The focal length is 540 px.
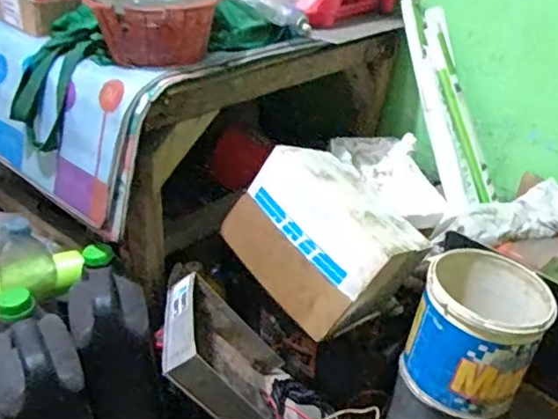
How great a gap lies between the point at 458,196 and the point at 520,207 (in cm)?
12.7

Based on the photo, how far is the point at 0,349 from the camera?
0.751 m

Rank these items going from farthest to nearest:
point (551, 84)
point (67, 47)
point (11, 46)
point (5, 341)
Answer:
1. point (551, 84)
2. point (11, 46)
3. point (67, 47)
4. point (5, 341)

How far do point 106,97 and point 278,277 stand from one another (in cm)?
38.6

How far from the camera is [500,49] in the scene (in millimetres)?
1133

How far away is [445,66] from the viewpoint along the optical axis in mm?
1111

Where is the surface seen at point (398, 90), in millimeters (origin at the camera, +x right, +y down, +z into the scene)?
(285, -285, 1299)

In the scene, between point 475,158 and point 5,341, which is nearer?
point 5,341

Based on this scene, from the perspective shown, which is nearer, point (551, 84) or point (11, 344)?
point (11, 344)

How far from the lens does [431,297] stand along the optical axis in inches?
31.35

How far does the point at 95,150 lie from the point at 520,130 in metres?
0.874

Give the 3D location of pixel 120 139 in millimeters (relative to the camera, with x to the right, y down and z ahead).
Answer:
(-228, -100, 780)

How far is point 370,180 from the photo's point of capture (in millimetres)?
1175

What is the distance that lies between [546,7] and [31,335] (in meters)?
1.080

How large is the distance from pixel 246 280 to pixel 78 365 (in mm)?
433

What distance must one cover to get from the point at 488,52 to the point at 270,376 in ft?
2.641

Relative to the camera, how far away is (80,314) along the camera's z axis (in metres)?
0.813

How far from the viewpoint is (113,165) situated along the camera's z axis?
0.794 meters

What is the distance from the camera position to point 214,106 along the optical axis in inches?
34.62

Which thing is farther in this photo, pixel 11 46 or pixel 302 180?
pixel 11 46

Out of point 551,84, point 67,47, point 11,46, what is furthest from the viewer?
point 551,84

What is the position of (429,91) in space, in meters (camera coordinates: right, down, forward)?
(0.305, -0.241, 1.105)

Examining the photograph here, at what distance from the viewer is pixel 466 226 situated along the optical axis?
1063 millimetres
